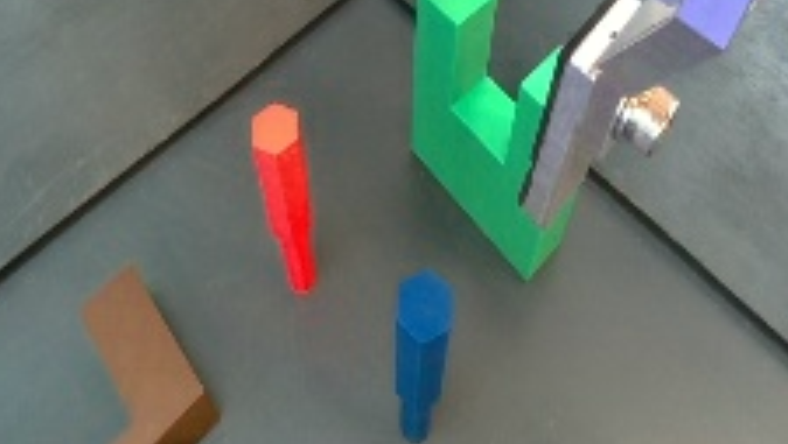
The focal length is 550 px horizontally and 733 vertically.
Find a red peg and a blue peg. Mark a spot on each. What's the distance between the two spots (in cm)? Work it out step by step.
Red peg: pixel (288, 197), depth ≈ 25.2 cm
Blue peg: pixel (418, 358), depth ≈ 20.1 cm
Gap across the image ≈ 7.1 cm
Depth gap = 25.2 - 20.1 = 5.1 cm
Total distance = √(gap across the image² + depth gap²) = √(7.1² + 5.1²) = 8.7 cm
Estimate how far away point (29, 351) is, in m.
0.295
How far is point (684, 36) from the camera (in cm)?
9.4
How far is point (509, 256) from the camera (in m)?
0.320
